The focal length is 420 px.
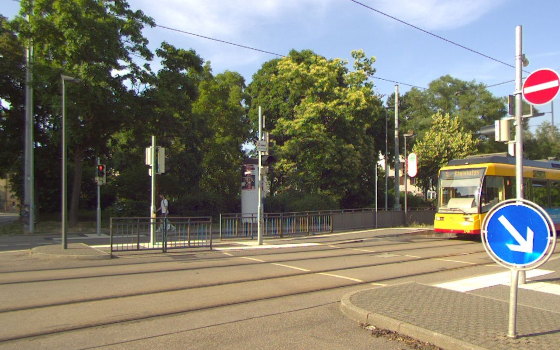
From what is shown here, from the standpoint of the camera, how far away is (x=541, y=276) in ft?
25.4

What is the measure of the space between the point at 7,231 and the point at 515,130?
18889mm

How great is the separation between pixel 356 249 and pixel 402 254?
53.9 inches

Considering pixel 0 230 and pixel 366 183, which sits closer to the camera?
pixel 0 230

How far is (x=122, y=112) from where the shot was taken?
1786 centimetres

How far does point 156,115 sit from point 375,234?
1201cm

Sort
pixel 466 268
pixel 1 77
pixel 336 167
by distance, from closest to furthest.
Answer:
pixel 466 268
pixel 1 77
pixel 336 167

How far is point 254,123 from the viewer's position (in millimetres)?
46907

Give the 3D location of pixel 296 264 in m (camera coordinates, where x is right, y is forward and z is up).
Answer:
(0.36, 9.29, -1.92)

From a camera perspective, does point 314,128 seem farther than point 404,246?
Yes

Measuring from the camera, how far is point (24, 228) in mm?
18035

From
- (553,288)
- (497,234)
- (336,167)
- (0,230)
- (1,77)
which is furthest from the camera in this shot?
(336,167)

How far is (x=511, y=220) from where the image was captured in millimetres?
4284

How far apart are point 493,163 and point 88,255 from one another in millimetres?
14886

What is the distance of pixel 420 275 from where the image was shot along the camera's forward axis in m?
7.95

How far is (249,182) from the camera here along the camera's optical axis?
25775 millimetres

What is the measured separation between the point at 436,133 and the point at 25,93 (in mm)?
20638

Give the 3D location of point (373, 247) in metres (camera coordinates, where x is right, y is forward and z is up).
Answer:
(2.85, 12.84, -2.14)

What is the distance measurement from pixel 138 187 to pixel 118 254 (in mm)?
23520

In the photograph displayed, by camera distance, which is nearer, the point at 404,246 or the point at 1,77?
the point at 404,246

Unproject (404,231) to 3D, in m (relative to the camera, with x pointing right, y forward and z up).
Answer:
(5.09, 17.34, -2.27)

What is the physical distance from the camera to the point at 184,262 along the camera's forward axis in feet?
29.9

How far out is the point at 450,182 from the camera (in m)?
18.8
